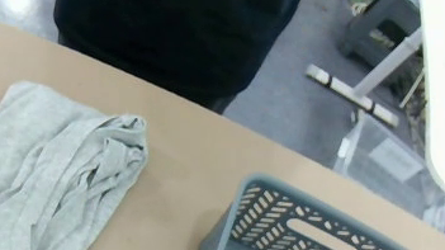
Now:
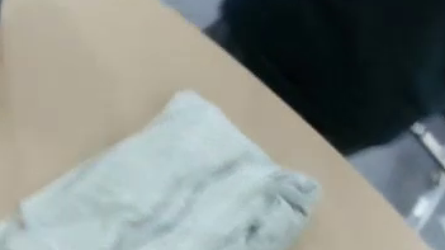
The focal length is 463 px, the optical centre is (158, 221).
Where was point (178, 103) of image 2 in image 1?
[11, 92]
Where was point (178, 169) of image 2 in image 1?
[18, 143]
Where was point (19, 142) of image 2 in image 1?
out of view
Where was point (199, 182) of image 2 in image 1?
[38, 147]
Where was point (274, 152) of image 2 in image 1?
[110, 110]
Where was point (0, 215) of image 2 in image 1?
out of view
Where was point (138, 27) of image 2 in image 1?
out of view
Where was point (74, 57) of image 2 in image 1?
out of view
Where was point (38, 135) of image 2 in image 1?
out of view
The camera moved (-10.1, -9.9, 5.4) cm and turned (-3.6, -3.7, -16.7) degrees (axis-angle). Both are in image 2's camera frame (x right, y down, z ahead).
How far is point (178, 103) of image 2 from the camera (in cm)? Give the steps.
Same point in image 1: (11, 92)
Lens distortion: too large to triangulate
Depth ≈ 43.1 cm
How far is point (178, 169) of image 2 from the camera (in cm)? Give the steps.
Same point in image 1: (18, 143)
Lens distortion: too large to triangulate
Depth ≈ 41.5 cm
